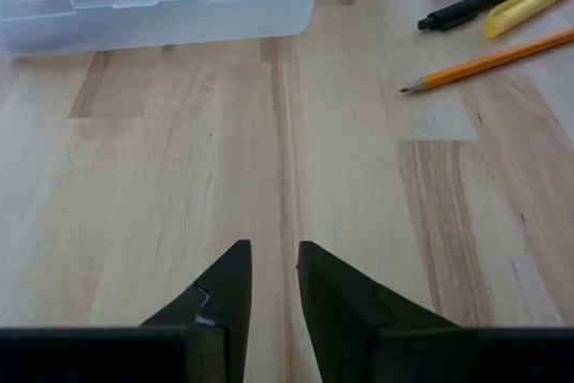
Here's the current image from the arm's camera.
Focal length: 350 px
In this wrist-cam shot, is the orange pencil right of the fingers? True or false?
true
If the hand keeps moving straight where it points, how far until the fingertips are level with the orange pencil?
~116 millimetres
